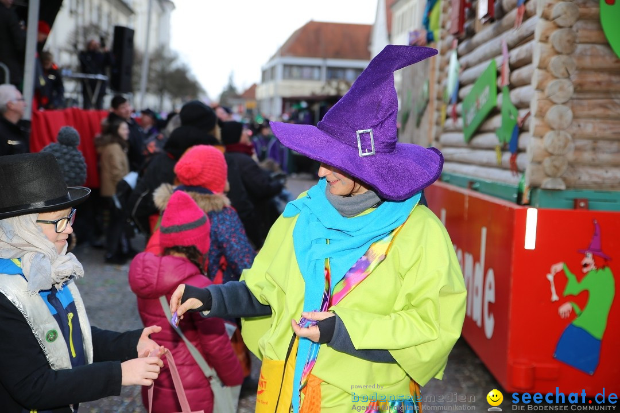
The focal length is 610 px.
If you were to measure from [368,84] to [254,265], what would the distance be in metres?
0.84

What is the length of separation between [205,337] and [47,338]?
1.25 m

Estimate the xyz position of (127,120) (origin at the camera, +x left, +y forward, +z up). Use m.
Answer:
(2.70, 9.02, 1.27)

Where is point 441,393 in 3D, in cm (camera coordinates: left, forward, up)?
(-95, 443, -135)

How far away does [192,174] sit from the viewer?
4070 millimetres

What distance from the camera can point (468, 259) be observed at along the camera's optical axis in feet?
15.8

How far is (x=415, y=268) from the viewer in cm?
208

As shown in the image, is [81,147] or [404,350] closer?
[404,350]

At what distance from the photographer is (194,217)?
336 cm

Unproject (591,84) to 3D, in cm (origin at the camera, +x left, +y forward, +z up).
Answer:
(-176, 384, 77)

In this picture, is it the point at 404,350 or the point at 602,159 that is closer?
the point at 404,350

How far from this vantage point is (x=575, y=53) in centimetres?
383

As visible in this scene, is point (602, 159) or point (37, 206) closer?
point (37, 206)

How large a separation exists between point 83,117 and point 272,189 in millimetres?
4210

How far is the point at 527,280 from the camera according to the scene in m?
3.74

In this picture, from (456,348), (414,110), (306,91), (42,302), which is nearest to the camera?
(42,302)

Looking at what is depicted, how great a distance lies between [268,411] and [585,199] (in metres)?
2.60

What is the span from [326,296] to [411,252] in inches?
13.0

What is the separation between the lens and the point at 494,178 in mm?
4922

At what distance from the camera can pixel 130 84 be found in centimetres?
1533

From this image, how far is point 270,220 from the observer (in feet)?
26.5

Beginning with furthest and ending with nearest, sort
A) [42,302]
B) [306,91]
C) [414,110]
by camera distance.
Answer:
[306,91], [414,110], [42,302]

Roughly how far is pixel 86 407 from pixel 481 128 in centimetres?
390
